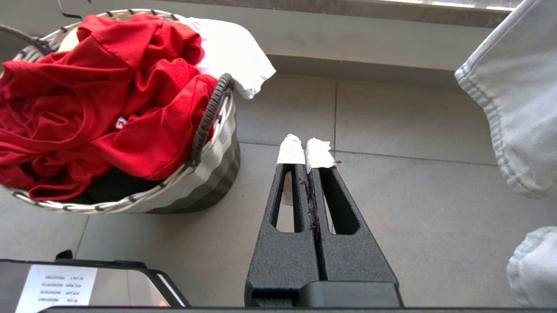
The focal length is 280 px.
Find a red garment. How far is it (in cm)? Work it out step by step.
Position in the image: (126, 76)
Endpoints: (108, 18), (108, 169)
Apparent size = 169 - 18 = 151 px
Physical size ≈ 20.9 cm
Depth = focal length · physical size / apparent size = 280 · 20.9 / 151 = 38.8 cm
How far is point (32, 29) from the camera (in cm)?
85.2
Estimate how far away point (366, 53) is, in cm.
72.1
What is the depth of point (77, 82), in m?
0.359
